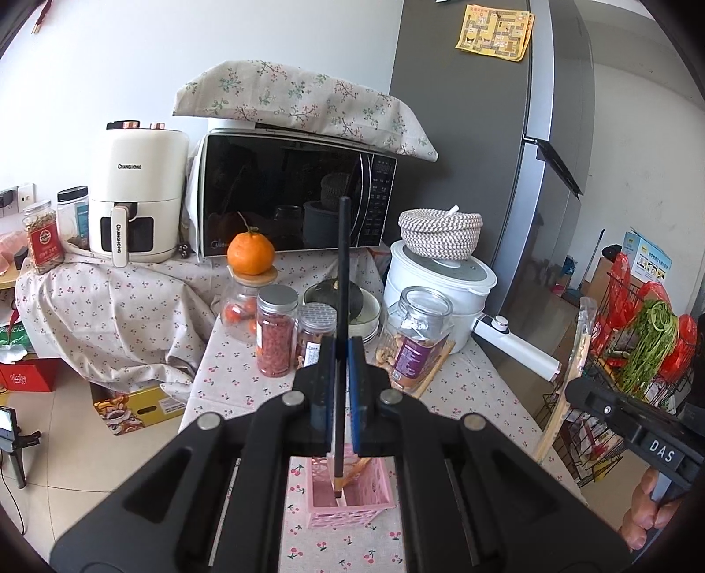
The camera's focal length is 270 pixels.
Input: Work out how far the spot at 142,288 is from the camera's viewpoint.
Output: I'd estimate 43.9 centimetres.
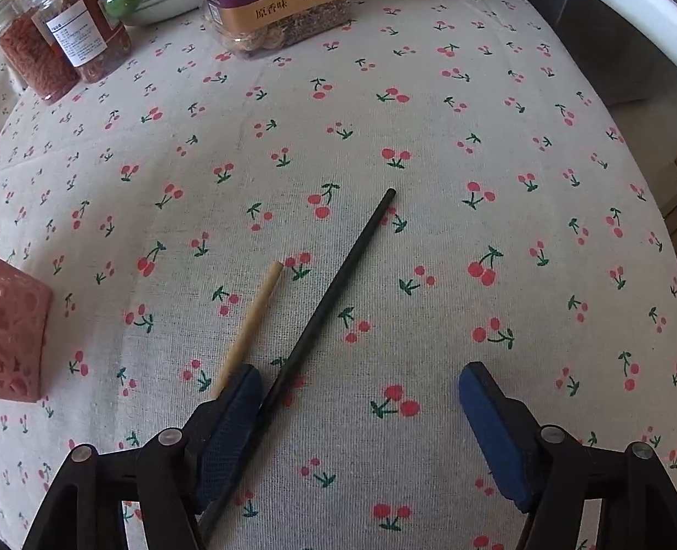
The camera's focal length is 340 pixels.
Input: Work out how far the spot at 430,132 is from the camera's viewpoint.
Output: I'd estimate 15.5 centimetres.
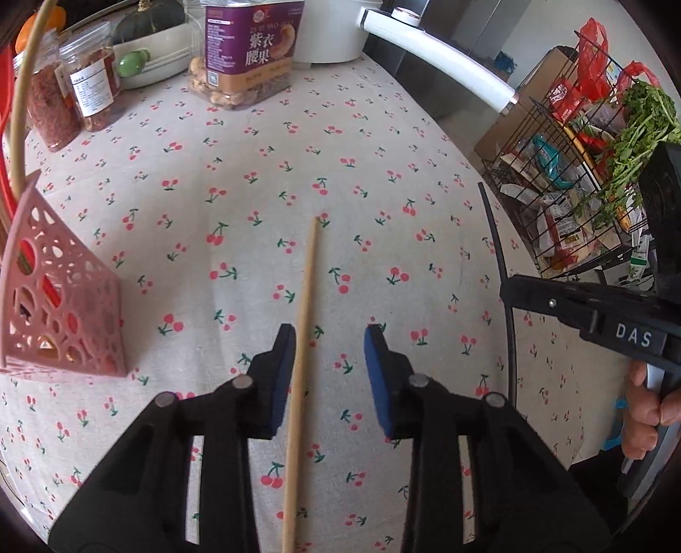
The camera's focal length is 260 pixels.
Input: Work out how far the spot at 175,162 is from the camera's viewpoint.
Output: I'd estimate 17.6 centimetres.
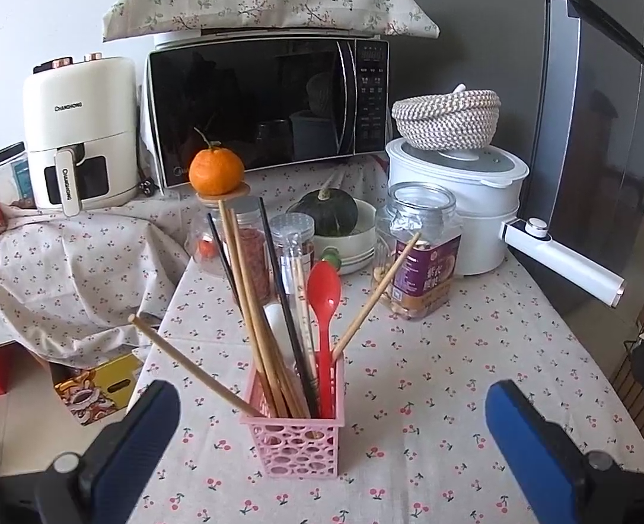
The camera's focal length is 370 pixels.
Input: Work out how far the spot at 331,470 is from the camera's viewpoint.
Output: I'd estimate 28.5 centimetres.
